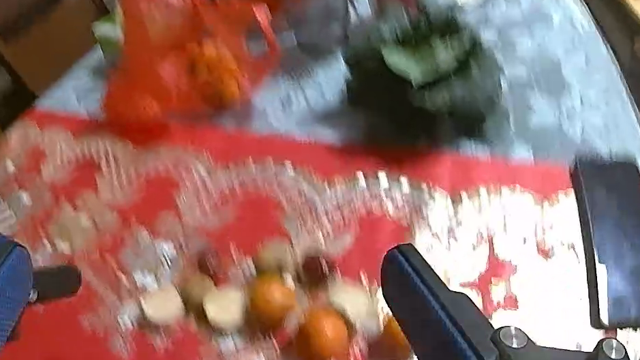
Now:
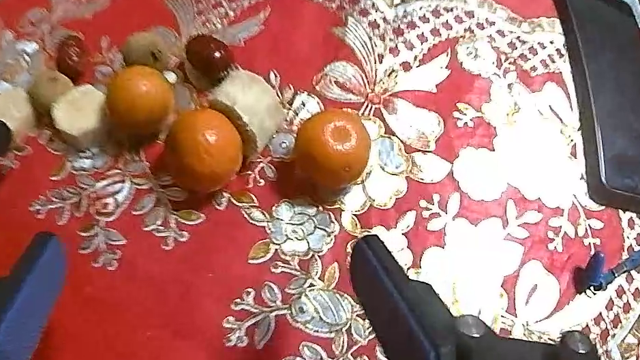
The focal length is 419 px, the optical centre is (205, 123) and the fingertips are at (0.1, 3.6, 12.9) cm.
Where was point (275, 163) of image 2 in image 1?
[369, 343]
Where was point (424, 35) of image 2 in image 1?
[470, 230]
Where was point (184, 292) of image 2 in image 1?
out of view
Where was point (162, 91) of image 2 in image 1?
[289, 296]
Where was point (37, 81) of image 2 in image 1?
[186, 282]
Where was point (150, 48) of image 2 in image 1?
[277, 262]
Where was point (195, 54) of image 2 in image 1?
[310, 267]
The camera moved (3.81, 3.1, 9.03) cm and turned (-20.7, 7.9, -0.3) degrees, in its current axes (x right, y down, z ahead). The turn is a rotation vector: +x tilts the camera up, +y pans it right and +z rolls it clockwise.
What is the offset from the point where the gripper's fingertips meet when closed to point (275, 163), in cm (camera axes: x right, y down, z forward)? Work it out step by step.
Same point in image 1: (369, 343)
Lens distortion: too large to triangulate
Estimated depth ~ 18.9 cm
Right of the camera = (x - centre x) * depth / focal length = (275 - 205) * 18.9 / 419 = 3.2 cm
Down from the camera = (y - centre y) * depth / focal length = (163 - 123) * 18.9 / 419 = 1.8 cm
From the fingertips = (right, down, depth) - fingertips = (3.2, 1.8, 18.9) - (0.1, 3.6, 12.9) = (3.1, -1.8, 6.0) cm
Between the fingers? no
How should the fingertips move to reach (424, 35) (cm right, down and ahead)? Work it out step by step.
Same point in image 1: (470, 230)
Lens distortion: too large to triangulate
Estimated depth ~ 20.8 cm
Right of the camera ~ 12.3 cm
Down from the camera ~ -4.9 cm
From the fingertips = (right, down, depth) - fingertips = (12.3, -4.9, 20.8) - (0.1, 3.6, 12.9) = (12.2, -8.5, 7.9) cm
Between the fingers? no
